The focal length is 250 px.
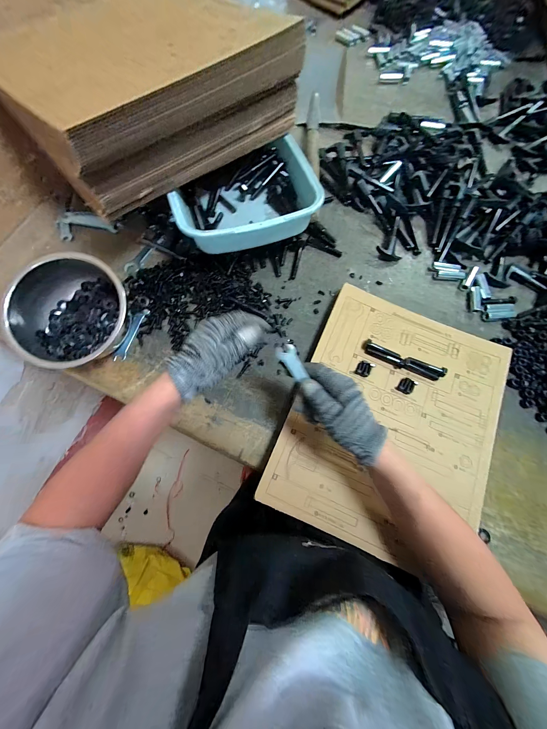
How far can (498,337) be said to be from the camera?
45.3 centimetres

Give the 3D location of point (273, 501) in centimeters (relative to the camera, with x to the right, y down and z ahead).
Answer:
(0.0, 18.8, 34.3)

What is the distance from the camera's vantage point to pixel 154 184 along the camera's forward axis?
0.38 meters

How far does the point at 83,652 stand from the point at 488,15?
1581 mm

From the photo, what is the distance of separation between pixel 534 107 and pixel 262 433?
0.99 meters

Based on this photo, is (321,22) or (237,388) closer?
(237,388)

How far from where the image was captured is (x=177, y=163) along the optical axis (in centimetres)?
37.7

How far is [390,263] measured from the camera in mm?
495

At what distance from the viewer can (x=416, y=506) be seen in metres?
0.27

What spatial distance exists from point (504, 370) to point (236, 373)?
0.44 meters

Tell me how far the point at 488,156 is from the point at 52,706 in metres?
1.07

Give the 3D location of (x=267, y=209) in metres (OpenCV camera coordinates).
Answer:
(-0.012, -0.291, 0.467)

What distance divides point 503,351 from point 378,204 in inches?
14.47

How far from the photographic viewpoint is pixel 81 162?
0.28 metres

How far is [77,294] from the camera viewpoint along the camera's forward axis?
43.4 cm

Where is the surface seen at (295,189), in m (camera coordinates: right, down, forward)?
(0.041, -0.325, 0.463)

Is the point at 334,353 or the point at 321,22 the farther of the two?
the point at 321,22

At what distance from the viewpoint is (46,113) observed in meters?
0.28

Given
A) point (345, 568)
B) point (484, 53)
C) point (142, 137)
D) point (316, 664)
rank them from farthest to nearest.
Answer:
point (484, 53) > point (142, 137) > point (345, 568) > point (316, 664)

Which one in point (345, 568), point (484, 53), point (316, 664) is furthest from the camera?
point (484, 53)

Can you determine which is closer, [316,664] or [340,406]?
[316,664]

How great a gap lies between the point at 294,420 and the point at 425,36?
44.12 inches

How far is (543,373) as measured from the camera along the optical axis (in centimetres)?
42.6
